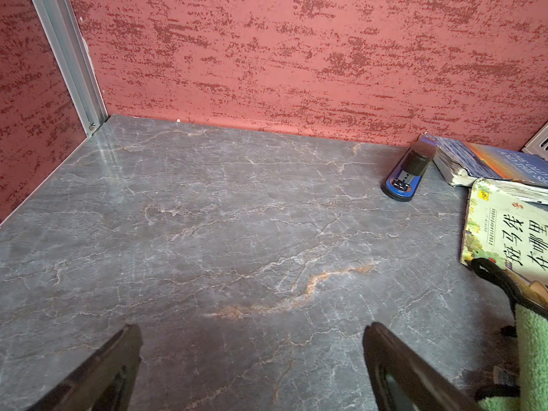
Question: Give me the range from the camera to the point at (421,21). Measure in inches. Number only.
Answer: 13.9

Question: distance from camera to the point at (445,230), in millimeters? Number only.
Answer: 304

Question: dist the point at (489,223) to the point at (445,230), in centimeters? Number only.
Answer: 6.4

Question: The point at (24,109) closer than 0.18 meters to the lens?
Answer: nope

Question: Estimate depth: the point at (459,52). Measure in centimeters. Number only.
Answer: 38.3

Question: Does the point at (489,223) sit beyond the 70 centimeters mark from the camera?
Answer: nope

